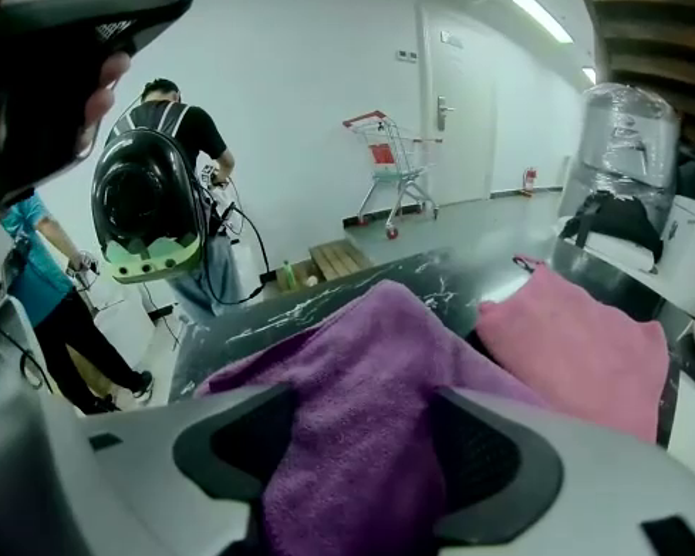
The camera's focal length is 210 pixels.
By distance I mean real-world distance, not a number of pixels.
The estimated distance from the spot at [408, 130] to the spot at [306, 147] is 0.95 m.
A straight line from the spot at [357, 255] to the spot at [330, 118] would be 1.11 m long.
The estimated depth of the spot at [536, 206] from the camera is 2.12 m.
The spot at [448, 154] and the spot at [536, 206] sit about 1.43 m from each other.
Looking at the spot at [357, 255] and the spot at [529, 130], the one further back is the spot at [529, 130].
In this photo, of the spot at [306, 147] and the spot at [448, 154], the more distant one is the spot at [448, 154].
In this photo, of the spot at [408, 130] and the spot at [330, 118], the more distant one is the spot at [408, 130].
